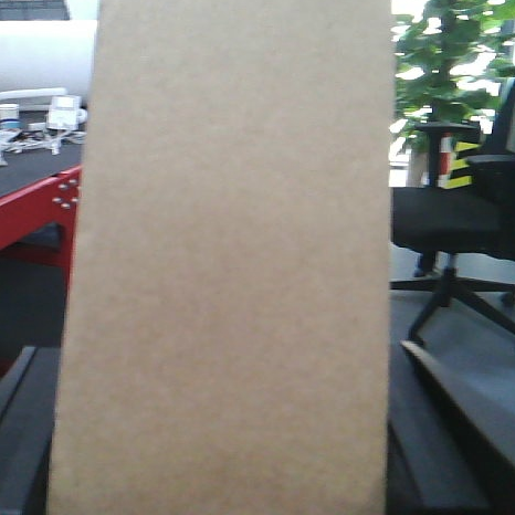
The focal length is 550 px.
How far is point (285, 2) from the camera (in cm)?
8.6
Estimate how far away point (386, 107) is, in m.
0.08
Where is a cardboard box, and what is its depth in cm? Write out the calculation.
Pixel: (222, 251)
Endpoints: (75, 247), (388, 252)
Apparent size = √((388 - 75)² + (252 - 247)²) = 313 px
Physical size ≈ 4.7 cm
Distance = focal length · physical size / apparent size = 550 · 4.7 / 313 = 8.3 cm
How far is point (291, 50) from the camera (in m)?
0.08
